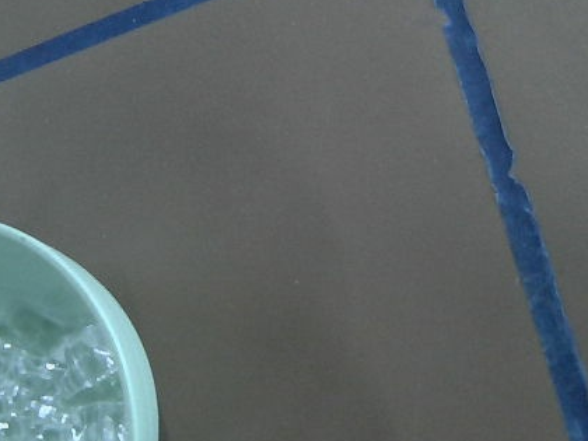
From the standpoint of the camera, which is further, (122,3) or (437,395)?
(122,3)

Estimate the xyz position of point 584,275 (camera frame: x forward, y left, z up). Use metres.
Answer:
(0.209, -0.091, -0.017)

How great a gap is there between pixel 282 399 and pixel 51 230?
11.3cm

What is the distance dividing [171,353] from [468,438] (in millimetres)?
106

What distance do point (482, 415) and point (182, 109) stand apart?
5.95 inches

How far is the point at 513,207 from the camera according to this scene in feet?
0.71

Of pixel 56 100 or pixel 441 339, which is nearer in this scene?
pixel 441 339

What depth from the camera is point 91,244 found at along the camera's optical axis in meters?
0.25

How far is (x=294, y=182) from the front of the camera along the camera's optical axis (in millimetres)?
234

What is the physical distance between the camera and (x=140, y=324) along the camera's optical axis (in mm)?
241

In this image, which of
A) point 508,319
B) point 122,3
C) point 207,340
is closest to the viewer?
point 508,319

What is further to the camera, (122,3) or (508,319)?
(122,3)

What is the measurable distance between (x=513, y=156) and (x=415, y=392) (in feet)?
0.28

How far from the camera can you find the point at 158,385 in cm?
23.6

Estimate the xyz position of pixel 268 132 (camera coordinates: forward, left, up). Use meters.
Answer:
(0.238, 0.010, 0.032)

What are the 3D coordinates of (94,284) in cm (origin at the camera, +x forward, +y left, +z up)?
(20.2, 6.3, -2.0)

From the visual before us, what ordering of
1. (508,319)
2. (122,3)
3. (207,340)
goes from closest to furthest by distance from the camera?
(508,319) < (207,340) < (122,3)

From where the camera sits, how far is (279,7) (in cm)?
24.2

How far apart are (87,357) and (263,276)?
0.236 feet

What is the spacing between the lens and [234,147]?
24.0 cm

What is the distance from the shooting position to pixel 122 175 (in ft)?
0.82

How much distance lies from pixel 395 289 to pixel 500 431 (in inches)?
2.17

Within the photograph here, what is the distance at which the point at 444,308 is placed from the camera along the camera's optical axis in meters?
0.22
